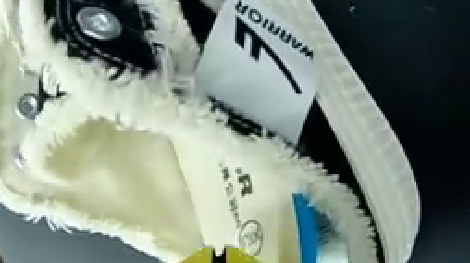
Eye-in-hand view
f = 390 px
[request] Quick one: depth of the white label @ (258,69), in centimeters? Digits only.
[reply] 10.7
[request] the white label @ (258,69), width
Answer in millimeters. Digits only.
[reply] 36
